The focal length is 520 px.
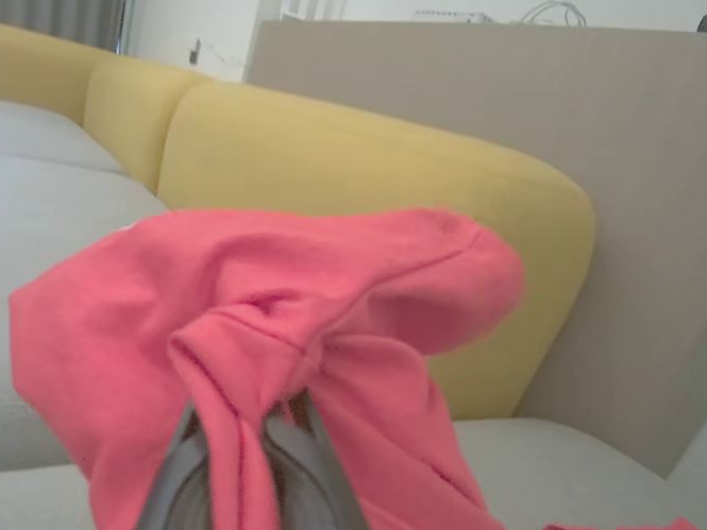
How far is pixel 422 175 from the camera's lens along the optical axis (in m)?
0.741

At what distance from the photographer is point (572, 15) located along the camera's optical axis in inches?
47.38

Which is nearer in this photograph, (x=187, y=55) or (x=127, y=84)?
(x=127, y=84)

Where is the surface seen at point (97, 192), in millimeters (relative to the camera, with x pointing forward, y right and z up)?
(1123, -580, 171)

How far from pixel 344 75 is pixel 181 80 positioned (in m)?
0.519

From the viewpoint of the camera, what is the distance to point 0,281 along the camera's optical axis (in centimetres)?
59.2

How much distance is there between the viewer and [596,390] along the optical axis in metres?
0.836

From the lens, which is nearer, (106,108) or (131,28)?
(106,108)

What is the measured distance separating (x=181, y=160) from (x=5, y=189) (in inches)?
19.98

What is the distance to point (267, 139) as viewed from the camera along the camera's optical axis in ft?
3.408

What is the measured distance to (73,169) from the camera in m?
1.269

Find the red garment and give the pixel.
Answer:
(256, 293)

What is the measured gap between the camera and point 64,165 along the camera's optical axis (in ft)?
4.201

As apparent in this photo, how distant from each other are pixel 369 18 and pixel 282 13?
0.953ft

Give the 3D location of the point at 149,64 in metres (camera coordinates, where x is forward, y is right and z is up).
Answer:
(1.912, -0.759, 0.760)

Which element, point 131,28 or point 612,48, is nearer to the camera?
point 612,48

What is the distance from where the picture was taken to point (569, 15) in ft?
3.967

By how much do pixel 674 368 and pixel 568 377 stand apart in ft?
0.463
